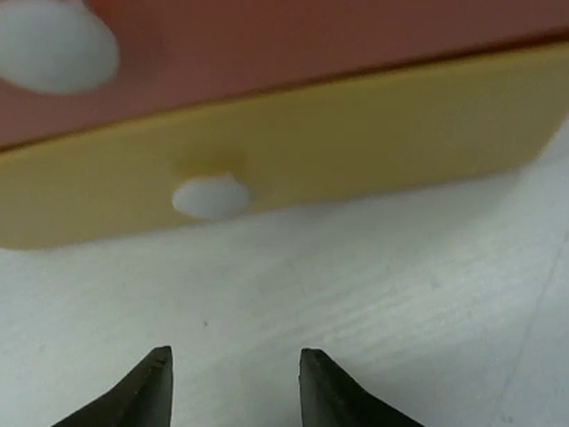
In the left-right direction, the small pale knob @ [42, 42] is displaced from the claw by 0.027 m left.
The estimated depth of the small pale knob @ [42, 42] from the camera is 0.081 m.
